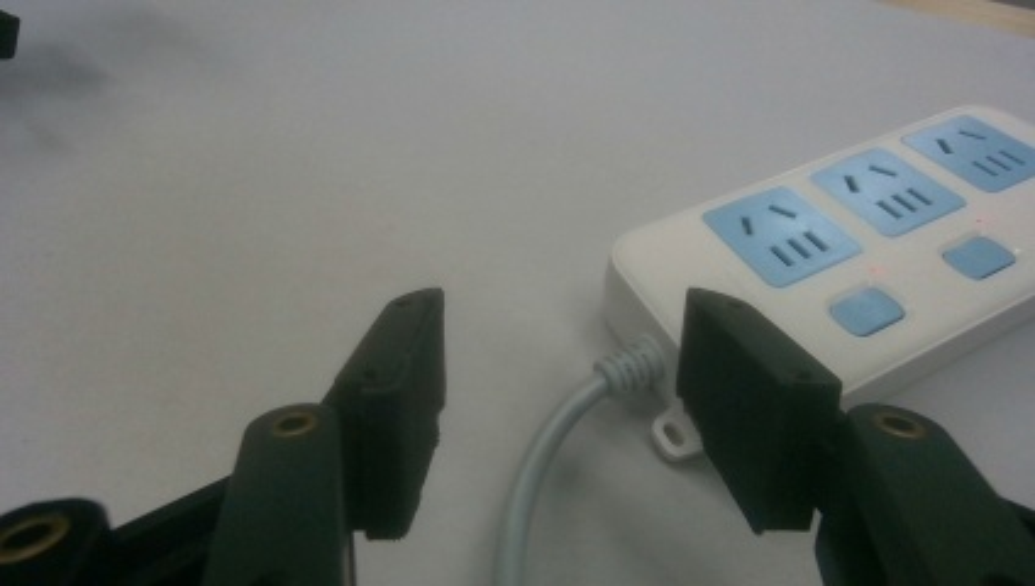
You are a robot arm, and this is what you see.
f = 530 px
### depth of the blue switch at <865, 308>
5.4 inches

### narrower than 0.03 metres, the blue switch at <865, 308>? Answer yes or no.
yes

